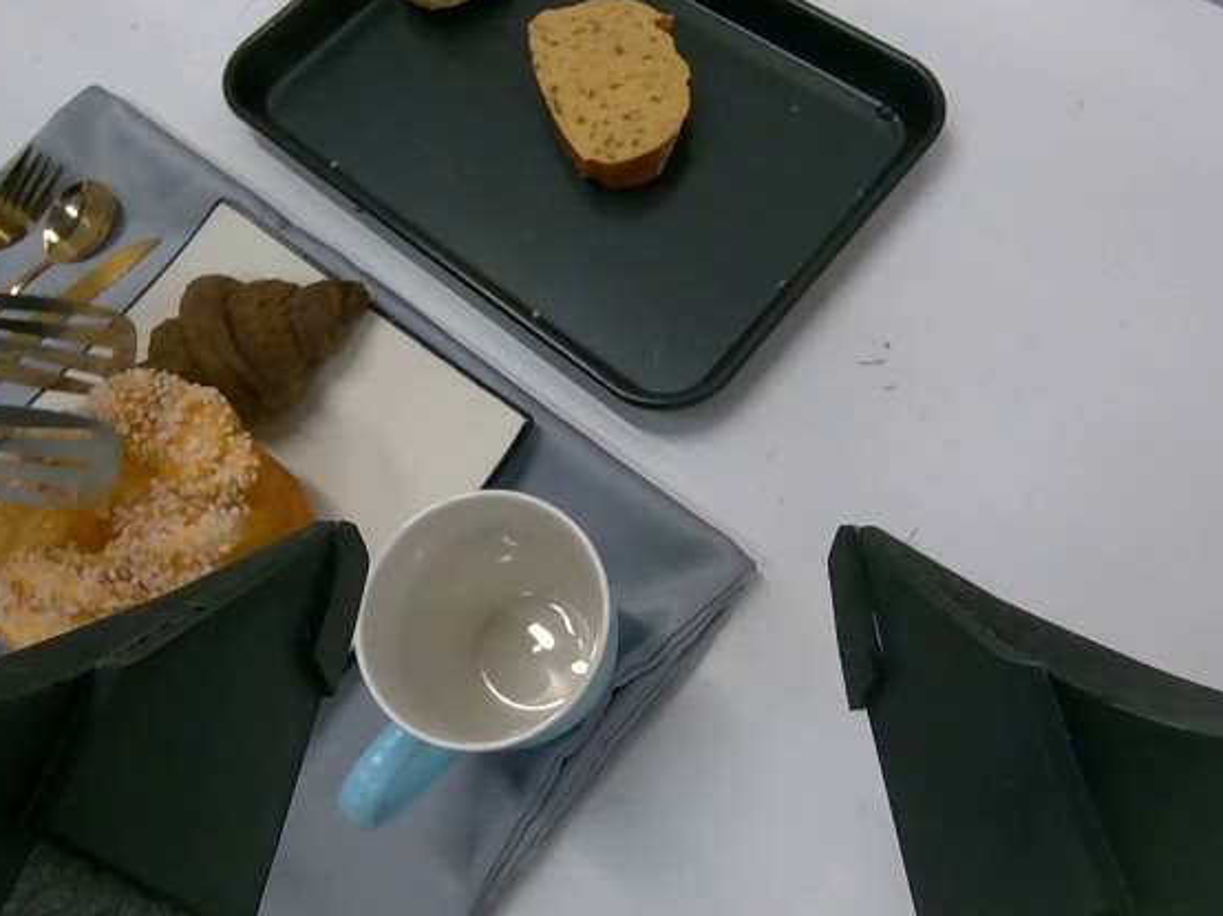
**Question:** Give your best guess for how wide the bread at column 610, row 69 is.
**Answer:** That'd be about 7.5 cm.

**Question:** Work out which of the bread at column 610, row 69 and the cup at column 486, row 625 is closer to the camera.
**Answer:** That's the cup.

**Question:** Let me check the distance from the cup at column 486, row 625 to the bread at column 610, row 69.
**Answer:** 29.1 cm or so.

